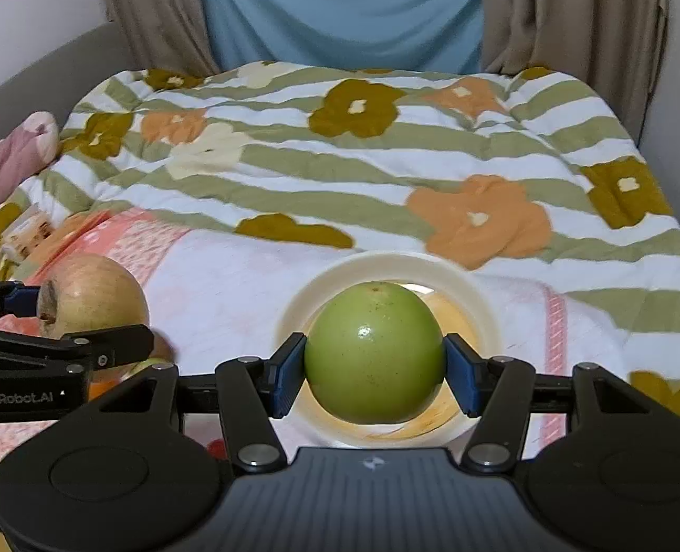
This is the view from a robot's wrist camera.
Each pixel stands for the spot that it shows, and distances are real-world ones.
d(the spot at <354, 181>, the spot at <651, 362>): 0.656 m
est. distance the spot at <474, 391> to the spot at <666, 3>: 1.389 m
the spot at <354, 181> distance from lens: 0.804 m
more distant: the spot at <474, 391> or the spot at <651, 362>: The spot at <651, 362>
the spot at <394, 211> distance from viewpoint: 0.726 m
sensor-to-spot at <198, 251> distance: 0.469 m
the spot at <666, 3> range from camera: 0.647 m
